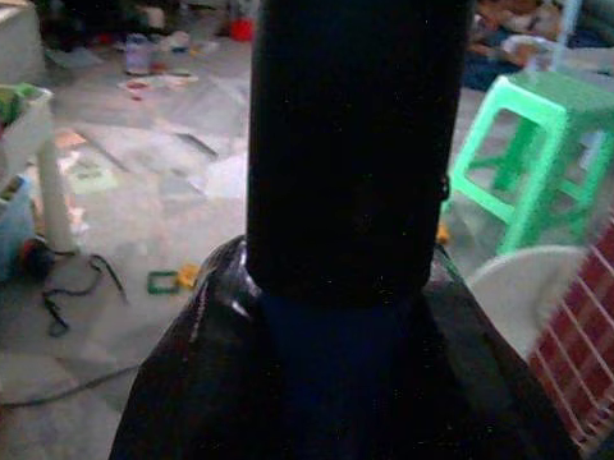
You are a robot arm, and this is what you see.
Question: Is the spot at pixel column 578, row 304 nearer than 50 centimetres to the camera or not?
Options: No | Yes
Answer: No

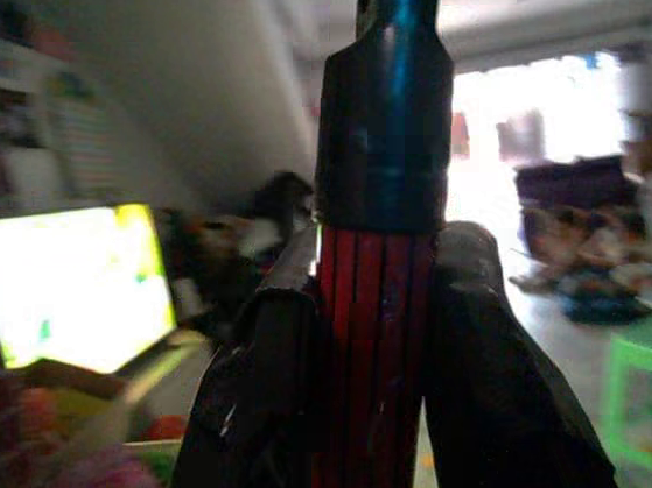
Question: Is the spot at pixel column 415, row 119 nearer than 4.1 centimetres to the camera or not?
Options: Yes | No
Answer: No

